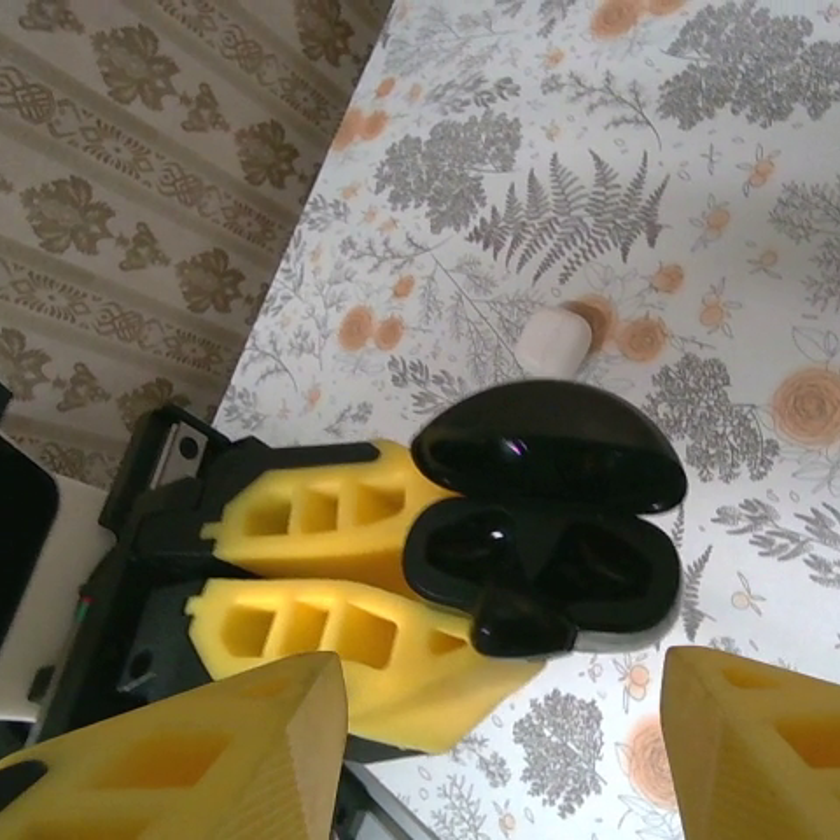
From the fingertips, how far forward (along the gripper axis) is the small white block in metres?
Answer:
0.330 m.
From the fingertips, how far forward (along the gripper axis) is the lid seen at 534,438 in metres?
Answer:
0.029 m.
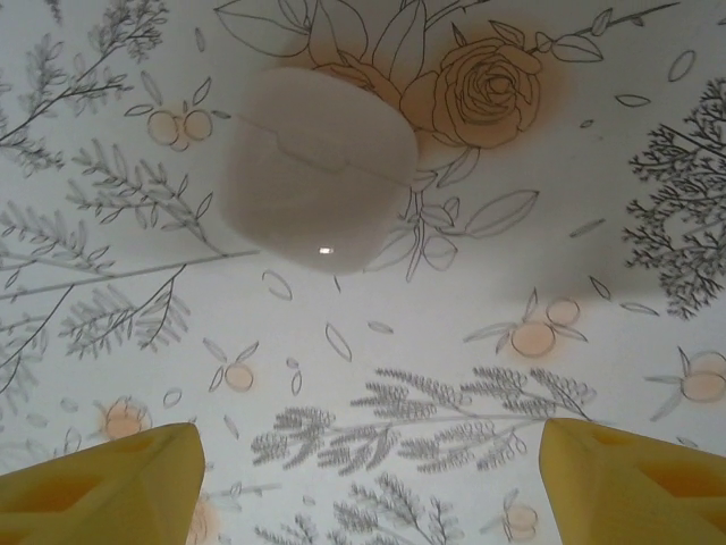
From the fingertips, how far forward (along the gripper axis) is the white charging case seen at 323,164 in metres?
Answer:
0.052 m.
